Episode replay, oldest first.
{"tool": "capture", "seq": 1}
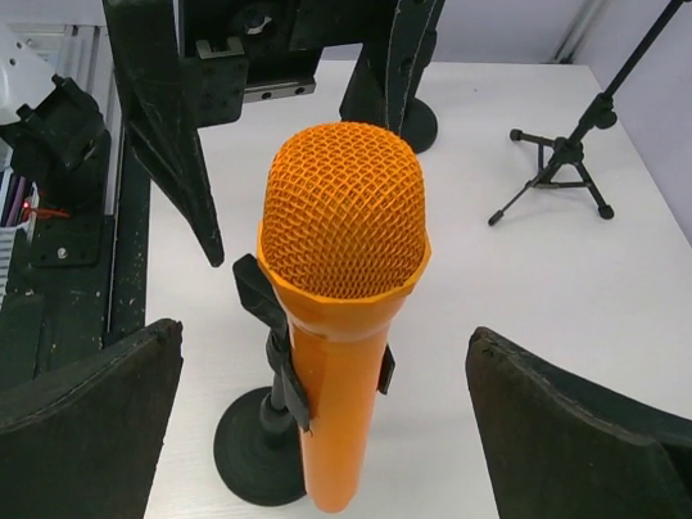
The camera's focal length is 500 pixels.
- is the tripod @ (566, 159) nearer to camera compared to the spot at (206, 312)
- nope
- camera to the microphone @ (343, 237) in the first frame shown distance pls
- 122 mm
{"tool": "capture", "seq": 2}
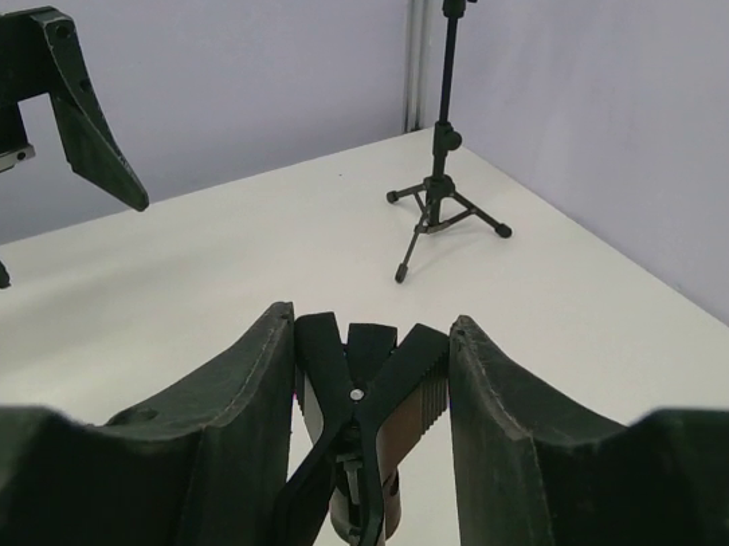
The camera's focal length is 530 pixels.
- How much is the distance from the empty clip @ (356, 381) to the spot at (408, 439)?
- 18 mm
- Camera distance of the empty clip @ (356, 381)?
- 117 mm
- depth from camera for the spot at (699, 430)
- 33 mm
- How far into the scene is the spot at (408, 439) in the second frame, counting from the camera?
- 119 mm
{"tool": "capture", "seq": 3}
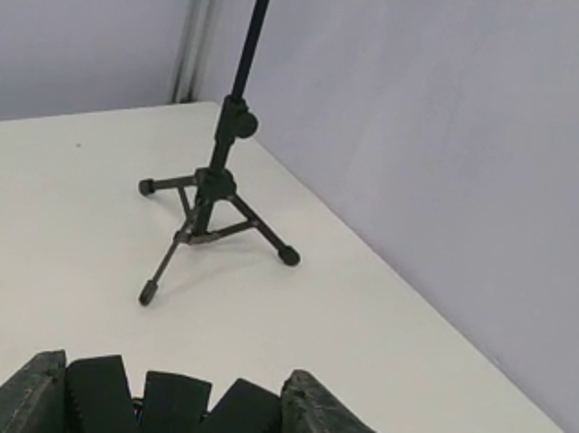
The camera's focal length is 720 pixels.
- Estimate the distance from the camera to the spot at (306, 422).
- 112 mm
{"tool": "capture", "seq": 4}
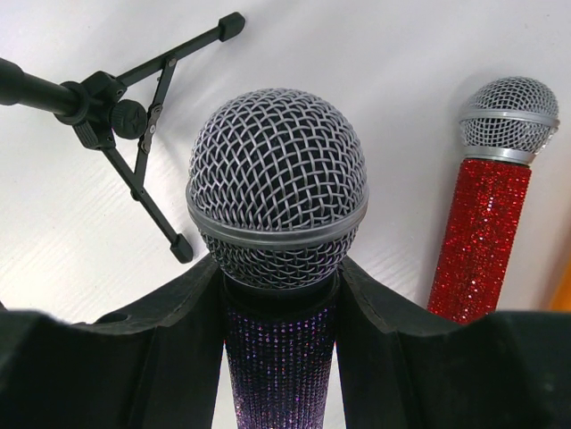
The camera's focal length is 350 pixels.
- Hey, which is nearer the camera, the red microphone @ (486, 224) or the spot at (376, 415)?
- the spot at (376, 415)
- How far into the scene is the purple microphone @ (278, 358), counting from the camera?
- 111 mm
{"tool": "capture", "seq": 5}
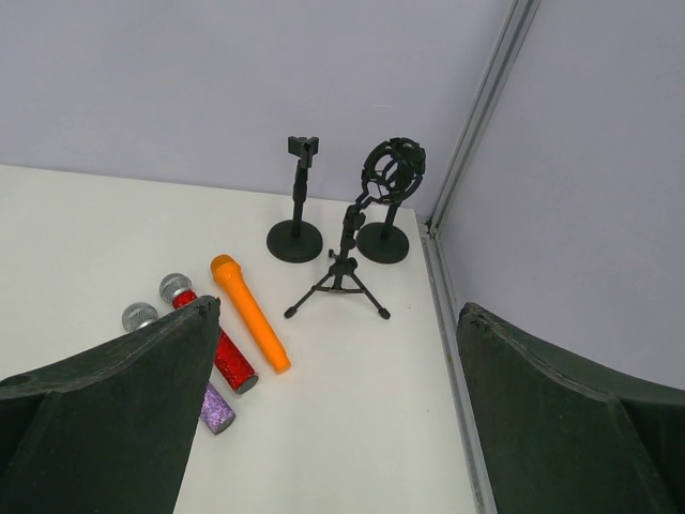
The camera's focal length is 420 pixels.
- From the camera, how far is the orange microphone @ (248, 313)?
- 655 mm
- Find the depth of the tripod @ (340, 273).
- 692 mm
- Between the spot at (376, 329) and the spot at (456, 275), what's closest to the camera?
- the spot at (376, 329)
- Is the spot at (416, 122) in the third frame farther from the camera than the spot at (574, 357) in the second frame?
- yep
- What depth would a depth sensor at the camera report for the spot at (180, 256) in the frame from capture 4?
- 260 mm
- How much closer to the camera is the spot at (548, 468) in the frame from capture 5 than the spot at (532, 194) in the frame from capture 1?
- 608 mm
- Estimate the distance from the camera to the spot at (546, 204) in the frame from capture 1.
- 684 mm
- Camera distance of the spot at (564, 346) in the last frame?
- 513 mm
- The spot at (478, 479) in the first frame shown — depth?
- 484 mm
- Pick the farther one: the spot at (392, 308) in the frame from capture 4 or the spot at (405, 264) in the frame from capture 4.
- the spot at (405, 264) in the frame from capture 4
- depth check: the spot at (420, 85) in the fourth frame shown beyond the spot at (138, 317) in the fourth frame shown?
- yep
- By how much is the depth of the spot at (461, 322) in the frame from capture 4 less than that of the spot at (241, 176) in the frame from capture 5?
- 680 mm
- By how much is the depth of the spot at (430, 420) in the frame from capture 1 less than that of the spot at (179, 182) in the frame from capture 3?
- 177 mm
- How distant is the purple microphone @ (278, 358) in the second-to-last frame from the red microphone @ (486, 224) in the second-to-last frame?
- 156 mm
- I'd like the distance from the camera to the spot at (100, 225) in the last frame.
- 779 mm
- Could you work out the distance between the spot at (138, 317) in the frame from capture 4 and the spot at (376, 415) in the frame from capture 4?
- 56 mm
